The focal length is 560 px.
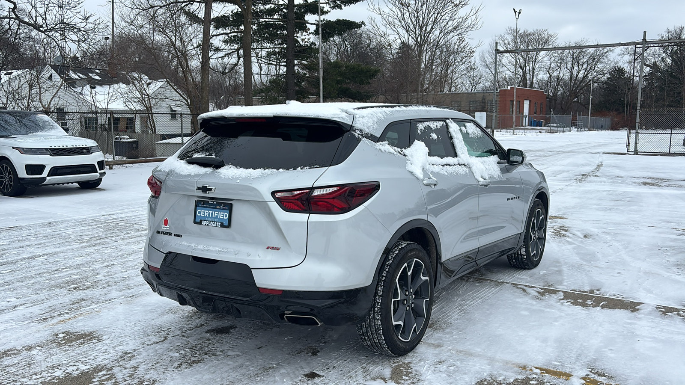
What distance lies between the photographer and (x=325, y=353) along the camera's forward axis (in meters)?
3.86

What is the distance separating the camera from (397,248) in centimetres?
365

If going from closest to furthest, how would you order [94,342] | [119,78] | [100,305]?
[94,342] → [100,305] → [119,78]

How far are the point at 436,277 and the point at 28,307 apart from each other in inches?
135

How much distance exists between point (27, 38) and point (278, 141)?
60.2ft

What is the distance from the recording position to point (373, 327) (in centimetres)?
354

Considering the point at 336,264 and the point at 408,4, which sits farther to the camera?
the point at 408,4

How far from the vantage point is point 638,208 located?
10.2 m

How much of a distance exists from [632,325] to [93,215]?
317 inches

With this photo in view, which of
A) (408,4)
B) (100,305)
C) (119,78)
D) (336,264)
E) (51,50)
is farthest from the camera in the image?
(408,4)

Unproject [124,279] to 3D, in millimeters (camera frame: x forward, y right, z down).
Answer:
(5613, -2175, 866)

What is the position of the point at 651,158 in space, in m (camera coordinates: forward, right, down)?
(24.11, 13.26, -1.48)

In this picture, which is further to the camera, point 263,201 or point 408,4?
point 408,4

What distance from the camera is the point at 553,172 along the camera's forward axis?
17.0m

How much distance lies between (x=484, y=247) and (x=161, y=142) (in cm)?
2183

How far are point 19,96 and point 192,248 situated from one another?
19.0 m

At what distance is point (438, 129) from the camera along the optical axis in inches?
179

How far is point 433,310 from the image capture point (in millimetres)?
4750

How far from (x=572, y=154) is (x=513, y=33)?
57.8 meters

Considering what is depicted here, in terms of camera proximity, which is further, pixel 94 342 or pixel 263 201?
pixel 94 342

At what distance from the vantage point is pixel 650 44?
26844mm

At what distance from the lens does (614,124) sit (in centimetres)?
7469

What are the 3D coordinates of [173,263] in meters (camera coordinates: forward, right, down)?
(3.62, -1.09, 0.46)
